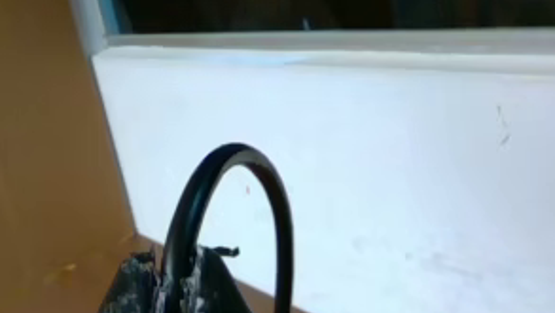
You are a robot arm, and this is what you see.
Quick one: depth of the point at 508,31 (meters)? Tell me briefly. About 0.586 m from the camera.
I'm wondering how far the point at 133,52 is from the point at 27,46. (Unit: meters) Tell me briefly. 0.185 m
The point at 268,128 and the point at 59,196: which is further from the camera? Tell me briefly. The point at 59,196, by depth.
Tell me how far into the scene the point at 27,46 sits, measured from the camera. (Unit: meters) Tell me briefly. About 0.955 m.
Work out how far the point at 122,236 is from the camera's viewpoint. (Unit: meters) Tell me briefly. Roughly 1.128 m from the viewpoint.
Camera distance of the point at 133,52 (meters)? Tell me briefly. Depth: 0.948 m.
